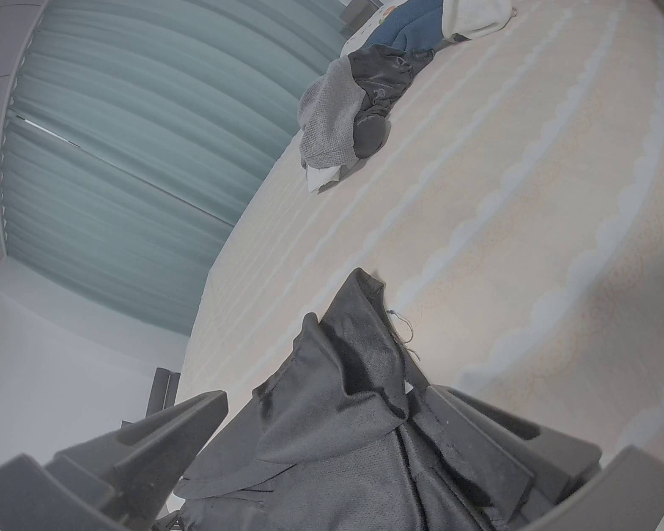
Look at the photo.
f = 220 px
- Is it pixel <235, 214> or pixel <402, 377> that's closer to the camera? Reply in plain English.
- Pixel <402, 377>, I think.
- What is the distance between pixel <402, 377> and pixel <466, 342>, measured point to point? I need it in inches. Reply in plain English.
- Roughly 1.8 in.
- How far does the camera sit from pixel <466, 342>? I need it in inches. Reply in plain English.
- About 4.3 in from the camera.
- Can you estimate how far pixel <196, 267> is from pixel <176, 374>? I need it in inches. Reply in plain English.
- Estimated: 49.6 in.
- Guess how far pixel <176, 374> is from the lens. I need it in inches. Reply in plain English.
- Around 73.2 in.
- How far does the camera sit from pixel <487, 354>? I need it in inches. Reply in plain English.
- About 3.9 in from the camera.
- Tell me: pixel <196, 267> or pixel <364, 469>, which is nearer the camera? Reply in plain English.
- The nearer one is pixel <364, 469>.
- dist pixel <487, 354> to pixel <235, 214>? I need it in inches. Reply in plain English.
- They're about 67.6 in apart.
